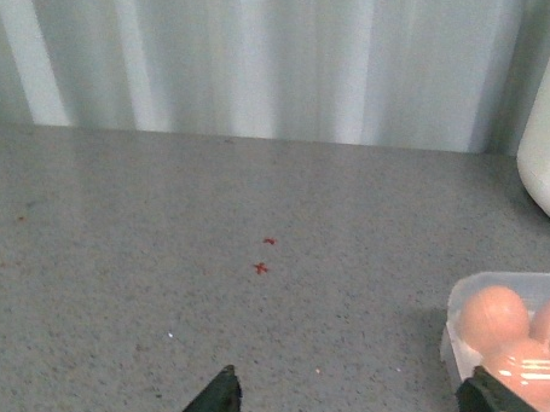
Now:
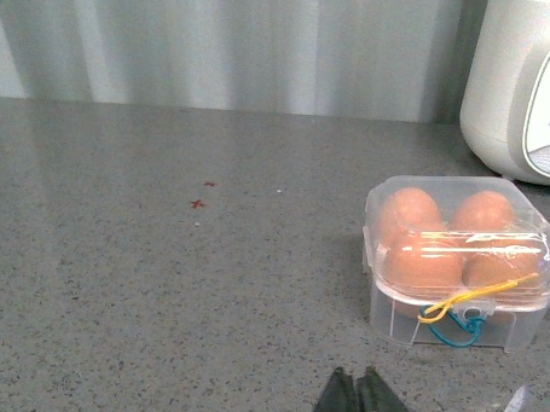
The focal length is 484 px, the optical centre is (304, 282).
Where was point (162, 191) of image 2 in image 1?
[223, 251]
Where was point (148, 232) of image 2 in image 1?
[217, 307]
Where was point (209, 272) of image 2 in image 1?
[286, 361]
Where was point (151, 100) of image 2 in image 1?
[195, 129]
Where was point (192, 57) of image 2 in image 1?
[238, 87]
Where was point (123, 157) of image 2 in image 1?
[178, 205]
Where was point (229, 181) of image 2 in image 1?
[288, 237]
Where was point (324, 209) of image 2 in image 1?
[389, 274]
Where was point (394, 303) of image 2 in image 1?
out of view
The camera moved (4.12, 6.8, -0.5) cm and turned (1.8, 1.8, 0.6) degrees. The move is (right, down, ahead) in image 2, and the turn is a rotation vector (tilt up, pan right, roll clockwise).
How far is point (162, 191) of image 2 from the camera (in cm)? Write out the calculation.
In image 1: (223, 251)
Lens distortion: small
Without the rotation = (223, 251) rotated by (-1.8, -1.8, -0.6) degrees = (207, 267)
Parallax in y = 267 − 191 = 76 px
Pixels from centre = 267 − 282 = -15 px
Depth = (focal length × move down − pixels from centre × move ahead) ÷ parallax = (484 × 6.8 − (-15) × (-0.5)) ÷ 76 = (3291.2 − 7.5) ÷ 76 = 3283.7 ÷ 76 = 43.2 cm
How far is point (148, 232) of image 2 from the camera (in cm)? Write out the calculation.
In image 1: (217, 307)
Lens distortion: small
Without the rotation = (217, 307) rotated by (-1.8, -1.8, -0.6) degrees = (201, 323)
Parallax in y = 323 − 232 = 91 px
Pixels from centre = 323 − 282 = 41 px
Depth = (focal length × move down − pixels from centre × move ahead) ÷ parallax = (484 × 6.8 − 41 × (-0.5)) ÷ 91 = (3291.2 − (-20.5)) ÷ 91 = 3311.7 ÷ 91 = 36.4 cm
